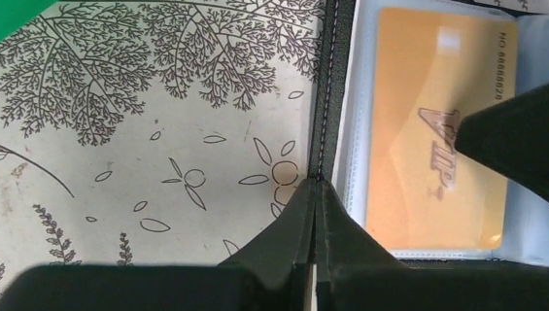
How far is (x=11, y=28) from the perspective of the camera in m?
0.115

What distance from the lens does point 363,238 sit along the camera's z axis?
0.301ft

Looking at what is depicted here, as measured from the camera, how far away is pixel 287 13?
149 mm

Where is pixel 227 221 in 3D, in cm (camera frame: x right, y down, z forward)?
(-1.6, 2.3, 15.2)

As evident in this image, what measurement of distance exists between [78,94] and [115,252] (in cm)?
5.4

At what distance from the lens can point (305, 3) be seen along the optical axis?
0.491 feet

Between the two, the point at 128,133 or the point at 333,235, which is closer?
the point at 333,235

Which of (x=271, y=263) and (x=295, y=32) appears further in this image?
(x=295, y=32)

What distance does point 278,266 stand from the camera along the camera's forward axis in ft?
0.254

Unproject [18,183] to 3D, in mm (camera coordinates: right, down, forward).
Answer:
(-82, 9, 145)

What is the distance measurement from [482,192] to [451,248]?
0.076 ft

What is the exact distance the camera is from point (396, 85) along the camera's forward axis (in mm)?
141

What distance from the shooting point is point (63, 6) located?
0.143 metres

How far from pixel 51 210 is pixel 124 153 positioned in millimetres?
29

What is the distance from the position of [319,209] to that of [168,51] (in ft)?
0.251

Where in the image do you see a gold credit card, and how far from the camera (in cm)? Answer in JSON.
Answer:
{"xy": [433, 141], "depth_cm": 14.3}

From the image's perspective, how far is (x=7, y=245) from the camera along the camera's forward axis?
14.6 centimetres
